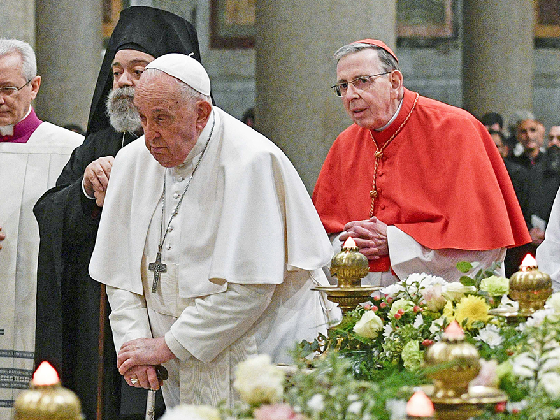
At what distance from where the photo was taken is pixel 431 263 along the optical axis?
4.90 meters

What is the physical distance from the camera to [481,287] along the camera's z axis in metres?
3.46

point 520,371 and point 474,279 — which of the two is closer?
point 520,371

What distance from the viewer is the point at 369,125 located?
4993mm

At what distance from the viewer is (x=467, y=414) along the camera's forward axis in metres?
2.42

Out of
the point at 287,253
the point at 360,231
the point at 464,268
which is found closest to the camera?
the point at 464,268

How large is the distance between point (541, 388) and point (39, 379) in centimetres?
98

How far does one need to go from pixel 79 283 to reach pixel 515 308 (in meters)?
2.11

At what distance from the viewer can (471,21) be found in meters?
17.7

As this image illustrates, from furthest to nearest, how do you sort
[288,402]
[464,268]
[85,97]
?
[85,97] → [464,268] → [288,402]

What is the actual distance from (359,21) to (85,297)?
4.31 meters

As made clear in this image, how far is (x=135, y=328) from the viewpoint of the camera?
4.11m

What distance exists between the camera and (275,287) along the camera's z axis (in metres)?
4.12

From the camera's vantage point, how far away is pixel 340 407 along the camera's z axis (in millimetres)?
2421

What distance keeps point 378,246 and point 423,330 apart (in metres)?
1.43

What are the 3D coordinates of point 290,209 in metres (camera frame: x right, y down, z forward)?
(0.03, 0.00, 4.08)

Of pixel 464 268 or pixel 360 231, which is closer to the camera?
pixel 464 268

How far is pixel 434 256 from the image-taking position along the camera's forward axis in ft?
16.1

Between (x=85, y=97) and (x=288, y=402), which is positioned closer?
(x=288, y=402)

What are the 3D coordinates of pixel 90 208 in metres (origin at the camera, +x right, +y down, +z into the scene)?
(-0.64, -0.01, 4.79)

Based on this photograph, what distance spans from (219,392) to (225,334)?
209 mm

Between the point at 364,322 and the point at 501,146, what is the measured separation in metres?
7.89

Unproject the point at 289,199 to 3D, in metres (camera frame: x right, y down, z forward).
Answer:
(0.03, -0.03, 4.08)
